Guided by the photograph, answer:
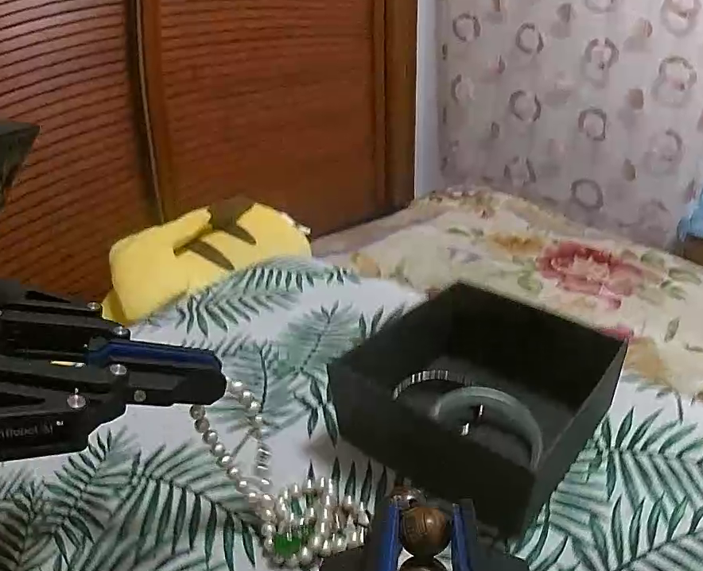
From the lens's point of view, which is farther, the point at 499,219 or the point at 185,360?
the point at 499,219

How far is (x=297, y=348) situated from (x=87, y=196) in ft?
2.340

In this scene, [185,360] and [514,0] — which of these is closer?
[185,360]

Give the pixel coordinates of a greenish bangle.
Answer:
(491, 415)

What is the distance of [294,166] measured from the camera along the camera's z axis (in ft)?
3.988

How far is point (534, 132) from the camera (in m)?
2.018

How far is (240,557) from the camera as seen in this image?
21.6cm

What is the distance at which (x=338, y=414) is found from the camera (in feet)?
0.903

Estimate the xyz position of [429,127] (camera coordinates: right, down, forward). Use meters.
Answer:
(0.361, -0.801, 2.346)

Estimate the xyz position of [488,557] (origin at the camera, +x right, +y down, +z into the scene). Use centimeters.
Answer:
(2.6, 5.3, 8.3)

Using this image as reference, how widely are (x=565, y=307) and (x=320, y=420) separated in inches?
31.33

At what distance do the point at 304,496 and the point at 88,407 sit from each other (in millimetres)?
143

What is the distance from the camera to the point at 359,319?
409 millimetres

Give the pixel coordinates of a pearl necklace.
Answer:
(249,463)

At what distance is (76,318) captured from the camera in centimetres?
19.9

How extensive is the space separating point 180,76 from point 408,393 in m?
0.869

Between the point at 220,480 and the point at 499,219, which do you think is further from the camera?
the point at 499,219

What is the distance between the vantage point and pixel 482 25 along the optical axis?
6.462 feet

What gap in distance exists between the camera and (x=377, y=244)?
1.138m
